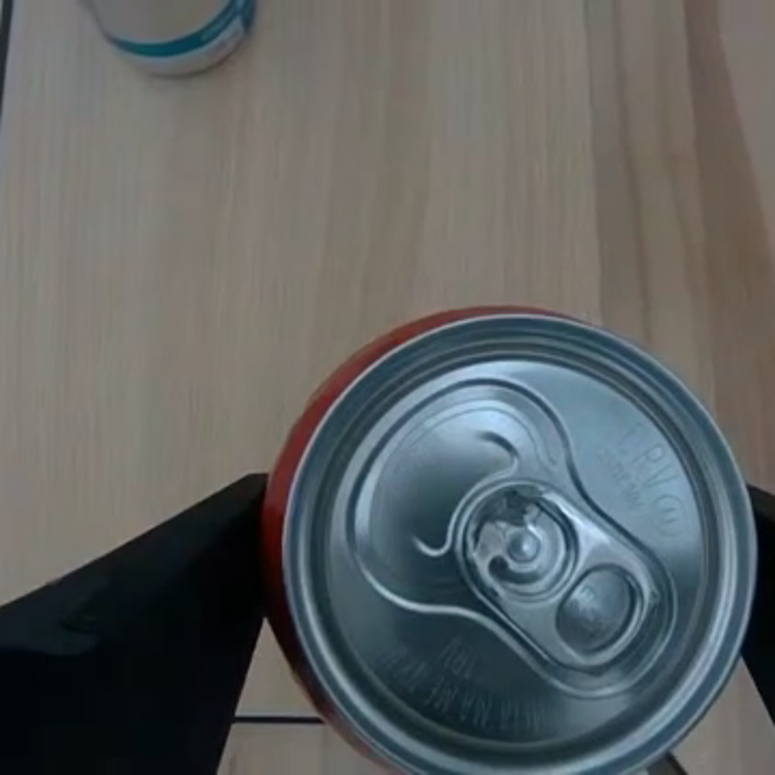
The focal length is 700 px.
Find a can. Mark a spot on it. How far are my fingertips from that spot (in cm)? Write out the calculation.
Where the fingertips would meet: pixel (510, 516), depth: about 11.0 cm
Can: pixel (175, 35), depth: about 21.2 cm
Ahead = object depth - fingertip depth = 21.2 - 11.0 = 10.2 cm
Right of the fingertips: about -9.3 cm
Down from the fingertips: about -12.9 cm
Straight-line distance = sqrt(ahead^2 + right^2 + down^2) = sqrt(10.2^2 + (-9.3)^2 + (-12.9)^2) = 18.9 cm
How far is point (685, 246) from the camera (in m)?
0.257
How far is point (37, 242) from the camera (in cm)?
22.0
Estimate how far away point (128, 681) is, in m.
0.062
